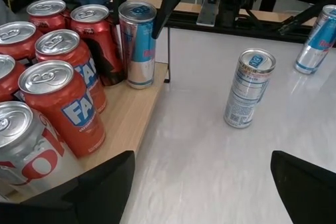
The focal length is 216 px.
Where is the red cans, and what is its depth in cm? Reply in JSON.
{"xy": [67, 100], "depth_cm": 22.1}
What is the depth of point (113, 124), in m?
0.335
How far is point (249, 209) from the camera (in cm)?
30.4
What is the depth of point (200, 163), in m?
0.347
